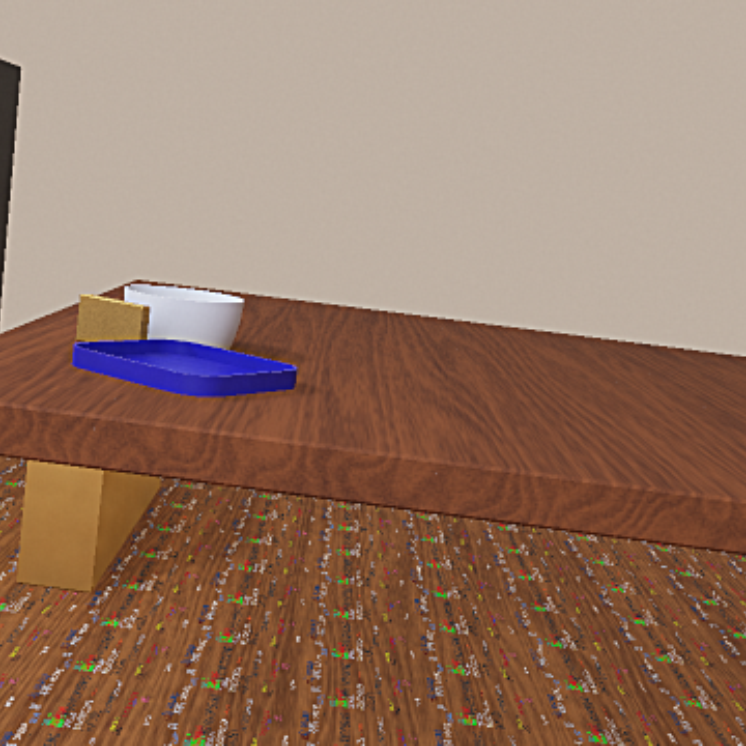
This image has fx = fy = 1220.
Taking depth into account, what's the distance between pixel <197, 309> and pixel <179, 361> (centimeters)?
7.5
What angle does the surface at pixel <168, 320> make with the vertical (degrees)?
9
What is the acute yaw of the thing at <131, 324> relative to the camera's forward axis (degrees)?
61
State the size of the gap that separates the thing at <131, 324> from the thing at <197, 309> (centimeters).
2.8
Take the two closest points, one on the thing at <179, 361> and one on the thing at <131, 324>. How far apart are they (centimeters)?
0.9
